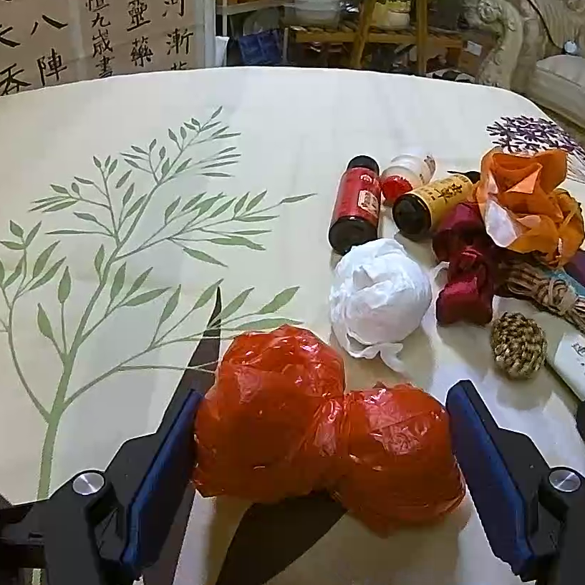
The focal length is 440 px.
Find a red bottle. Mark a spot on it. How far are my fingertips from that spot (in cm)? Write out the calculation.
Where the fingertips would meet: pixel (324, 399), depth: about 13.1 cm
Red bottle: pixel (356, 202), depth: about 20.8 cm
Forward = object depth - fingertip depth = 20.8 - 13.1 = 7.7 cm
Right of the fingertips: about 1.6 cm
Down from the fingertips: about -7.4 cm
Straight-line distance = sqrt(forward^2 + right^2 + down^2) = sqrt(7.7^2 + 1.6^2 + (-7.4)^2) = 10.8 cm
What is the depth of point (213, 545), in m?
0.115
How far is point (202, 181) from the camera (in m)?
0.252
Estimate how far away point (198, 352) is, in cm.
16.7
